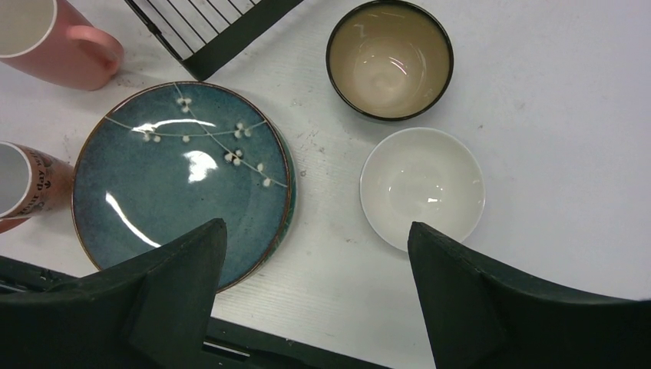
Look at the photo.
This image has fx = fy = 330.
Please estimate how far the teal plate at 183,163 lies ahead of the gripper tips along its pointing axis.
Around 0.153 metres.
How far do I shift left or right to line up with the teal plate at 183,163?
Left by 0.139 metres.
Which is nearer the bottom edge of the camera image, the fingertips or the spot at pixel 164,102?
The fingertips.
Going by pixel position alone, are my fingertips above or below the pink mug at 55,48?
Below.
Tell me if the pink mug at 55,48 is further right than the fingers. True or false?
False.
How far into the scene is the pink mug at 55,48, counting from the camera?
Around 0.297 metres.
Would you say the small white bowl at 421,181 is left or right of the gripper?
Right.
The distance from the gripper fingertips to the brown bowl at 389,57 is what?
Around 0.277 metres.
